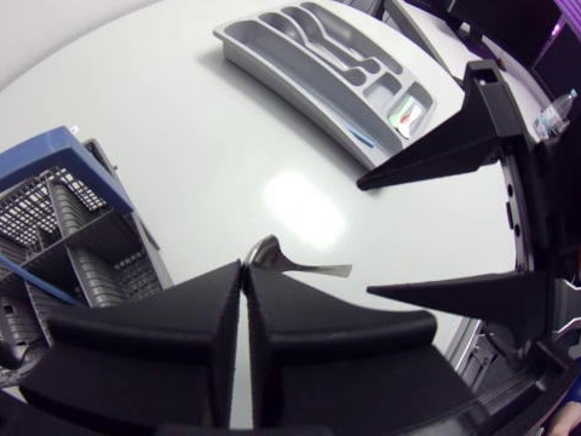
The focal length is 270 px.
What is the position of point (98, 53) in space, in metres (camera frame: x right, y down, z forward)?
(-0.346, -0.306, 0.349)

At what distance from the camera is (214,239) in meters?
0.299

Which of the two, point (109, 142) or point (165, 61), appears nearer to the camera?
point (109, 142)

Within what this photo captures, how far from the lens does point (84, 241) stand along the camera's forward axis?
17.0 cm

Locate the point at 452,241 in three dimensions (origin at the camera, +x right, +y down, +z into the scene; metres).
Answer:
(0.266, 0.042, 0.392)

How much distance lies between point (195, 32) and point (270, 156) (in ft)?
1.056

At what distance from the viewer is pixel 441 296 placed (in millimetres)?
102

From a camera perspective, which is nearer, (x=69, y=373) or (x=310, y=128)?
(x=69, y=373)

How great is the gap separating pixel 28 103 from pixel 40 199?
0.990 ft

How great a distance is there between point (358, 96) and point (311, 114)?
0.275 ft

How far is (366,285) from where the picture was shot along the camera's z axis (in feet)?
1.077

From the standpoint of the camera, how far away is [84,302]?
22.3 cm

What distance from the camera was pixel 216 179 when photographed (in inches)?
12.78

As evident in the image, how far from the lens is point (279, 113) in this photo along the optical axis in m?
0.387

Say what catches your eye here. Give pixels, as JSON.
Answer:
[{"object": "basket", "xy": [50, 242]}, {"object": "spoon", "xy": [287, 265]}]

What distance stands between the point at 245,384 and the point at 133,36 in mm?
602

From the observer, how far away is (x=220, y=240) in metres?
0.301

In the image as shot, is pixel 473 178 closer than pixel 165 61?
No
